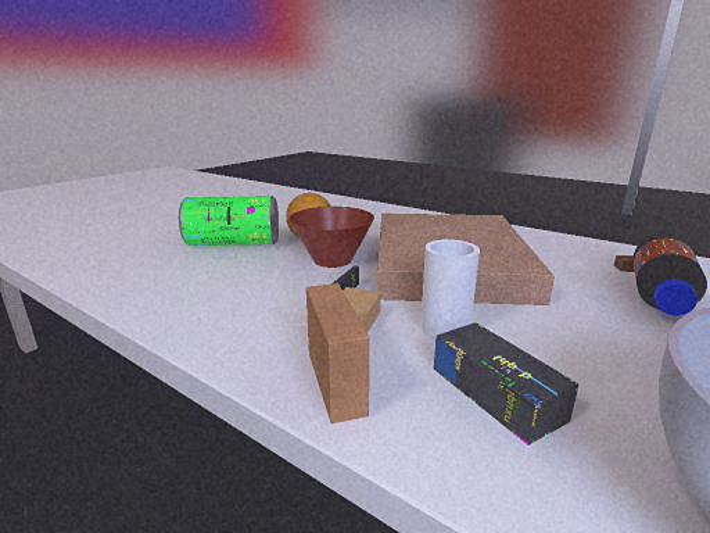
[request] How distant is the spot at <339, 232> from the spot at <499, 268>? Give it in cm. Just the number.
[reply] 17.5
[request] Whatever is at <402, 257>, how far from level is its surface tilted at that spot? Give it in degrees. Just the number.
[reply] 0
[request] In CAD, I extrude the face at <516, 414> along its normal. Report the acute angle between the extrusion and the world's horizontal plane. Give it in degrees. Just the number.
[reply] 0
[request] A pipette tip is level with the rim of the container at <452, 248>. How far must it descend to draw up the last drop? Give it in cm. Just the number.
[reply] 7.3
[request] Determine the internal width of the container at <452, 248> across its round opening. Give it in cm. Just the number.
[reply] 3.6
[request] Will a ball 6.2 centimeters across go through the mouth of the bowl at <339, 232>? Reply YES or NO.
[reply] YES
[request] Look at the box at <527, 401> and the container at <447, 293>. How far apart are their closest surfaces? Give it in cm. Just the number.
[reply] 2.2
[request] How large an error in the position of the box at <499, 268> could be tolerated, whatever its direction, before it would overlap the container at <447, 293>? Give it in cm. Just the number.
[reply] 3.1
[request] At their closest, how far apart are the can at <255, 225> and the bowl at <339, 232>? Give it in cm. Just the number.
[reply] 3.8
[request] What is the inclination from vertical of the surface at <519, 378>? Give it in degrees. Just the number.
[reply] 90
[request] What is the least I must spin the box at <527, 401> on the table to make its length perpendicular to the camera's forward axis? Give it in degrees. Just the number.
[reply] 60
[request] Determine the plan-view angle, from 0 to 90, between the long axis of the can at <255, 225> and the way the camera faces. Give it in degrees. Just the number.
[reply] 87
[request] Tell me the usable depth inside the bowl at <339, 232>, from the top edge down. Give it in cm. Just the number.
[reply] 4.9
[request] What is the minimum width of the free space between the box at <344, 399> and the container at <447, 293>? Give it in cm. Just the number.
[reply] 7.8
